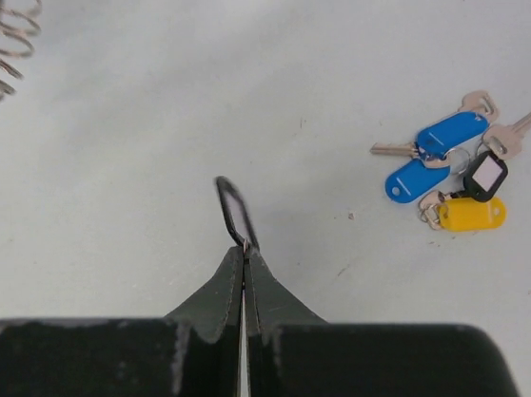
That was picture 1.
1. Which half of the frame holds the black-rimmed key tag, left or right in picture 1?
Right.
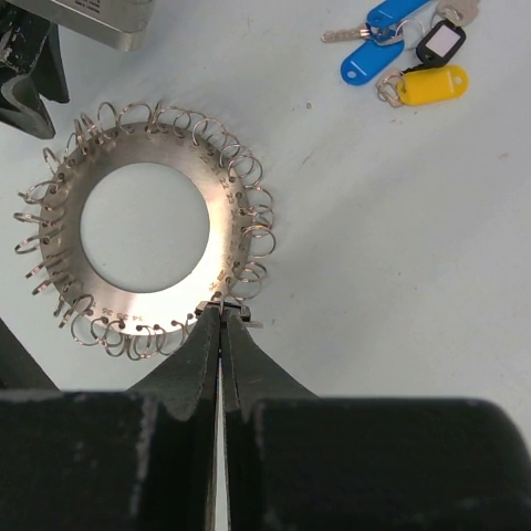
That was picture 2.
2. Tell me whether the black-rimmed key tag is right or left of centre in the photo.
Right.
